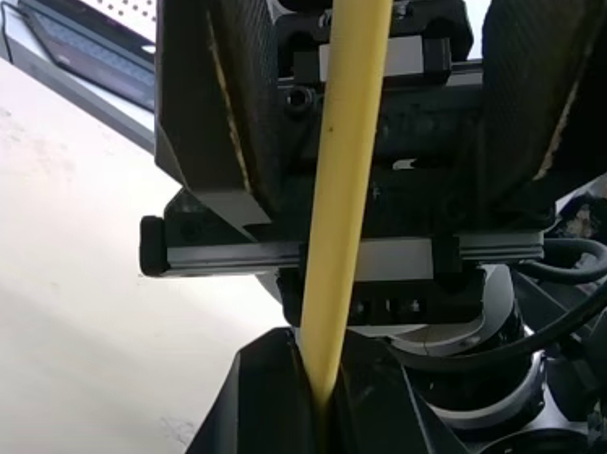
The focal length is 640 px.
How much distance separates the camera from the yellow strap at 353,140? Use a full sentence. The distance between the camera and the yellow strap at 353,140 comes out to 0.07 meters.
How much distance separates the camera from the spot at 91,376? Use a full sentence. The distance between the camera and the spot at 91,376 comes out to 0.30 meters.
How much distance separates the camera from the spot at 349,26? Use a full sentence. The distance between the camera and the spot at 349,26 comes out to 0.07 meters.
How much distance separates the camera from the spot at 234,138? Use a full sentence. The distance between the camera and the spot at 234,138 comes out to 0.07 meters.
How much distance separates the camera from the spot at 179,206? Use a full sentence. The distance between the camera and the spot at 179,206 comes out to 0.13 meters.
